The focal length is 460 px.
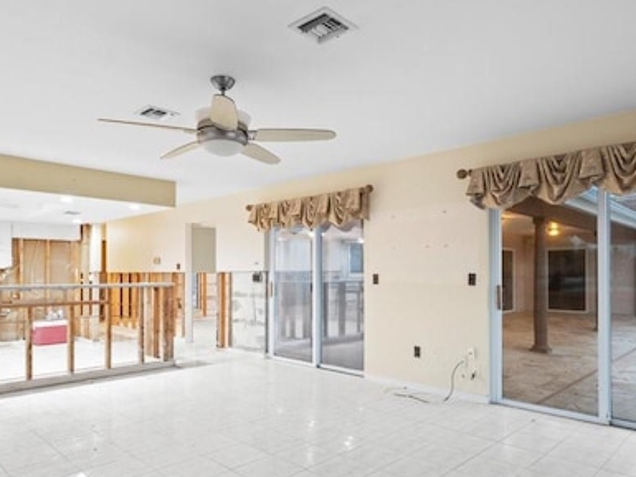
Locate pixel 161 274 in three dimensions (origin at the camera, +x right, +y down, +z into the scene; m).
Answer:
(-3.07, 0.74, 9.01)

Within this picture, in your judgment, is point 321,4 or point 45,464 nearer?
point 321,4

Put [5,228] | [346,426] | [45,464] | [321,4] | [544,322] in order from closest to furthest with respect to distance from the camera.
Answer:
1. [321,4]
2. [45,464]
3. [346,426]
4. [544,322]
5. [5,228]

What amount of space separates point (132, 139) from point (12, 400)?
2.94m

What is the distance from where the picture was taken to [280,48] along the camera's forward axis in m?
2.70

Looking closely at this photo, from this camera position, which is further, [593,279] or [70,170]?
[70,170]

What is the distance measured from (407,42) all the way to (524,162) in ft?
6.60

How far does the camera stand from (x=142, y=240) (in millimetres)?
9331

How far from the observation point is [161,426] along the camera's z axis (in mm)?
3811

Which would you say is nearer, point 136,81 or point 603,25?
point 603,25

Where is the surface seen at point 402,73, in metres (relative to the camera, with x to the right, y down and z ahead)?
(0.56, -1.08, 3.06)

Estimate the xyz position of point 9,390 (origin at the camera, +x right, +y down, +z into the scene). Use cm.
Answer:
(-336, 167, 495)

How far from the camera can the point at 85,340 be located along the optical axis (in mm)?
8982

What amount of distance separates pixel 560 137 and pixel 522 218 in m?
0.95

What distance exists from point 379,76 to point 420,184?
7.06 feet

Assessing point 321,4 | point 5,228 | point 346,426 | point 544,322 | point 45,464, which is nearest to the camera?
point 321,4

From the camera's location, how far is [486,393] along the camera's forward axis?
4388 mm

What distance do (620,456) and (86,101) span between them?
4685 mm

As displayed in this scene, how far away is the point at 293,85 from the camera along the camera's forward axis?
3202mm

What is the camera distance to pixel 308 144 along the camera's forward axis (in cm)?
463

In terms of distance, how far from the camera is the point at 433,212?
16.2 feet

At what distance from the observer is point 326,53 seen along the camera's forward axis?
2771 millimetres

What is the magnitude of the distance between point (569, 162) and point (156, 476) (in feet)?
13.0
